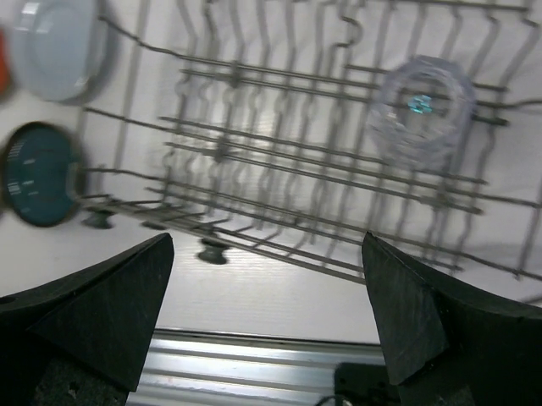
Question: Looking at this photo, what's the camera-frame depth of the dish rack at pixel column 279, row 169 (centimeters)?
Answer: roughly 35.5 cm

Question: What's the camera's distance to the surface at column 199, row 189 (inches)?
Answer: roughly 15.1 in

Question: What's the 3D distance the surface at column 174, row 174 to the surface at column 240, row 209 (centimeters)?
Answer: roughly 9.2 cm

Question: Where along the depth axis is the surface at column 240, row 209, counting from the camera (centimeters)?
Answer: roughly 37.3 cm

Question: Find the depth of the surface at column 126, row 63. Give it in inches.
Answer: roughly 15.8 in

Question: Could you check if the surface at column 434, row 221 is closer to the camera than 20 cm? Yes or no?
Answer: no

